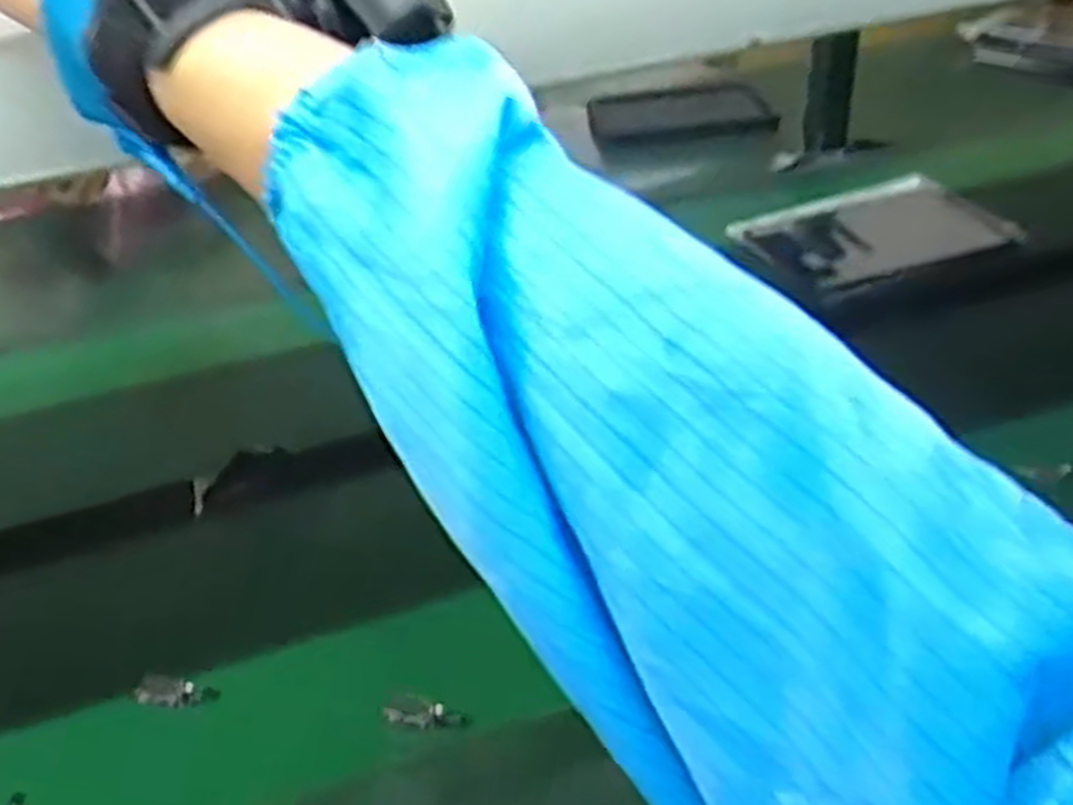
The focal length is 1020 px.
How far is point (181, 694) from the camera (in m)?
0.696
